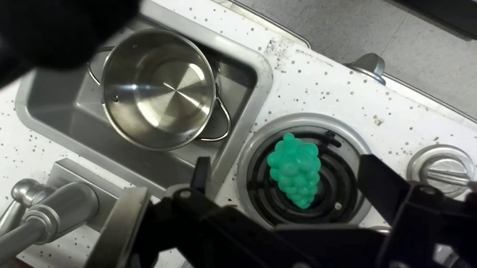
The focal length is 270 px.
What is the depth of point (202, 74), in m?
0.34
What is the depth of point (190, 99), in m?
0.34
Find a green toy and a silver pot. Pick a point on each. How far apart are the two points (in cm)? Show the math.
Green toy: at (293, 162), depth ≈ 21.9 cm
Silver pot: at (158, 84), depth ≈ 35.1 cm
Gap in the image plane ≈ 17.1 cm
Depth gap = 35.1 - 21.9 = 13.2 cm
Straight-line distance = √(gap in the image plane² + depth gap²) = √(17.1² + 13.2²) = 21.6 cm
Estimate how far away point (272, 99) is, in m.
0.27
